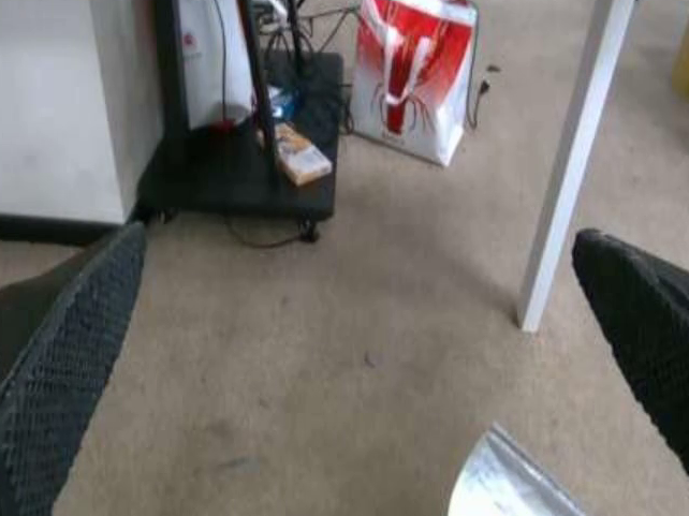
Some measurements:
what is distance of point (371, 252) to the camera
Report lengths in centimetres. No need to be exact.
Maybe 110 cm.

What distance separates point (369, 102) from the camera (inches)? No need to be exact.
Approximately 53 in.

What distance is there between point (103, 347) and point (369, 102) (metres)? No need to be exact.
About 1.31 m, straight-line.

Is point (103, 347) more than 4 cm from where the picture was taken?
yes

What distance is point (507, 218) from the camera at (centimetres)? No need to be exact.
It's 123 cm away.

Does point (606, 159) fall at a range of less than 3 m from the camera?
yes

